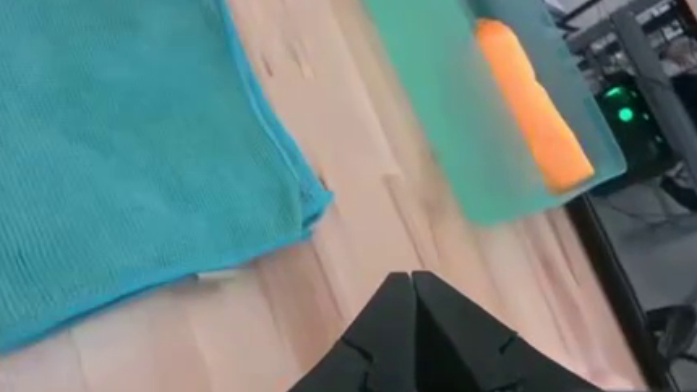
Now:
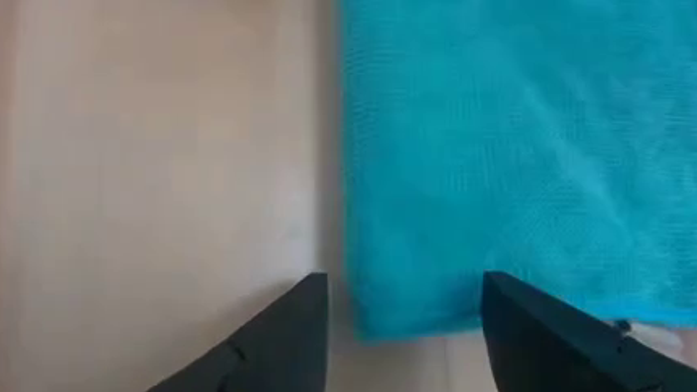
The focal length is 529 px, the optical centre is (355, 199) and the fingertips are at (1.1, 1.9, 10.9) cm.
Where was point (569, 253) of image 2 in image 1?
[138, 250]
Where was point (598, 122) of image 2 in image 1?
[142, 154]
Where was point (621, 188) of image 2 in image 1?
[172, 195]
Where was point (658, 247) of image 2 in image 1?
[209, 222]
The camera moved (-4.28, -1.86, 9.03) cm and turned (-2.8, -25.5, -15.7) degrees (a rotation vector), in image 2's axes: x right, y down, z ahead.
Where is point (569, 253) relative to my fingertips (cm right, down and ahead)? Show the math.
Same point in image 1: (138, 250)
Lens distortion: small
Corrected for the turn = (138, 250) rotated by (2.8, 25.5, 15.7) degrees = (380, 196)
Disparity in x = 380 - 569 = -189 px
Pixels from centre = 380 - 355 = 25 px
Depth = (focal length · move right - pixels from centre · move ahead) / disparity = (529 · (-4.28) - 25 · 9.03) / (-189) = (-2264.12 - 225.75) / (-189) = -2489.87 / (-189) = 13.2 cm
Right of the camera = (x - centre x) · depth / focal length = (569 - 355) · 13.2 / 529 = 5.3 cm
Down from the camera = (y - centre y) · depth / focal length = (253 - 199) · 13.2 / 529 = 1.3 cm
From the fingertips = (right, down, depth) - fingertips = (5.3, 1.3, 13.2) - (1.1, 1.9, 10.9) = (4.2, -0.6, 2.3) cm
Between the fingers? no
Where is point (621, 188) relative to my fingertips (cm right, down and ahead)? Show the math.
Same point in image 1: (172, 195)
Lens distortion: small
Corrected for the turn = (172, 195) rotated by (2.8, 25.5, 15.7) degrees = (423, 154)
Disparity in x = 423 - 621 = -198 px
Pixels from centre = 423 - 355 = 68 px
Depth = (focal length · move right - pixels from centre · move ahead) / disparity = (529 · (-4.28) - 68 · 9.03) / (-198) = (-2264.12 - 614.04) / (-198) = -2878.16 / (-198) = 14.5 cm
Right of the camera = (x - centre x) · depth / focal length = (621 - 355) · 14.5 / 529 = 7.3 cm
Down from the camera = (y - centre y) · depth / focal length = (188 - 199) · 14.5 / 529 = -0.3 cm
From the fingertips = (right, down, depth) - fingertips = (7.3, -0.3, 14.5) - (1.1, 1.9, 10.9) = (6.2, -2.2, 3.6) cm
Between the fingers? no
